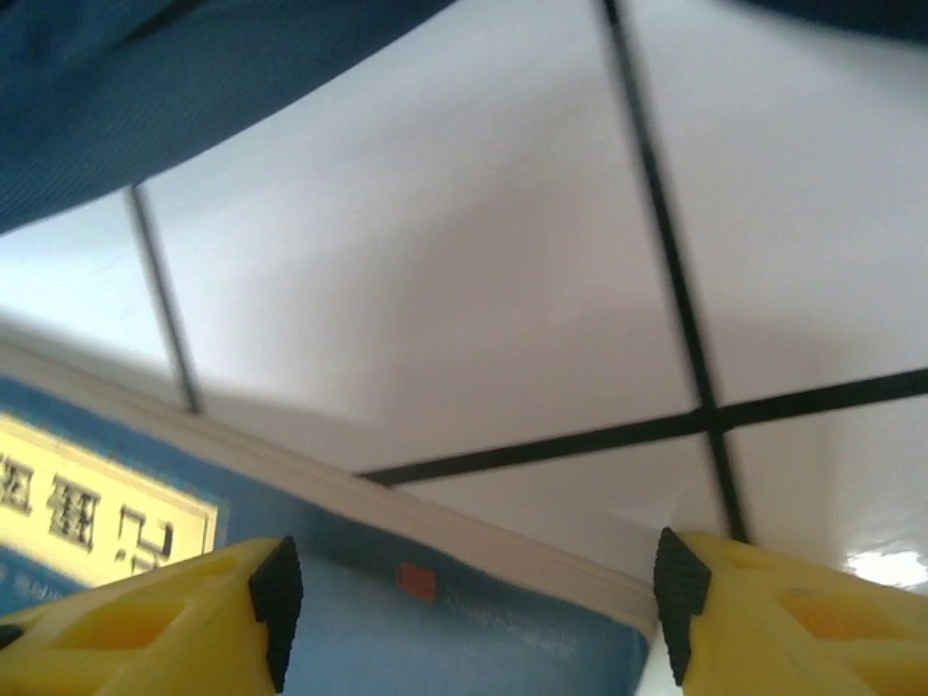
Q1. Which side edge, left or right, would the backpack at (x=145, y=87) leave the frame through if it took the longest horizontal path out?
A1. right

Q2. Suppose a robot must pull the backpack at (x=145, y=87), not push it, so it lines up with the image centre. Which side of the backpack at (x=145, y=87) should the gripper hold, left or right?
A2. right

